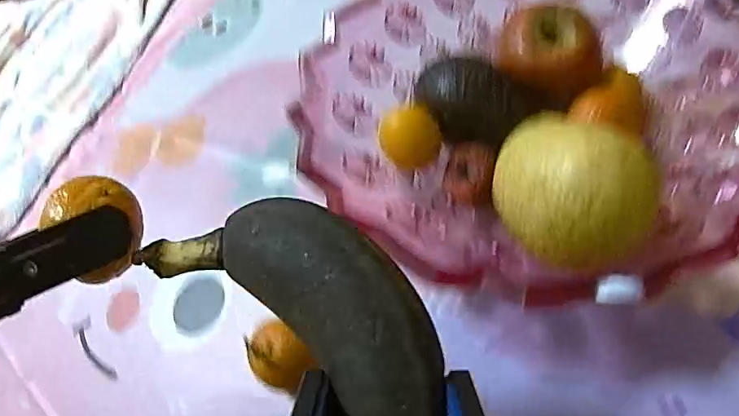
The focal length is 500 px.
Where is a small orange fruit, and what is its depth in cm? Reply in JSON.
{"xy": [408, 128], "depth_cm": 24.6}
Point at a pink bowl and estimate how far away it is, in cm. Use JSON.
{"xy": [725, 132], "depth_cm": 21.6}
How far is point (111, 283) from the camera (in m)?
0.334
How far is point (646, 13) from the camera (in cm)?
26.6
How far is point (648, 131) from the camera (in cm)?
26.4
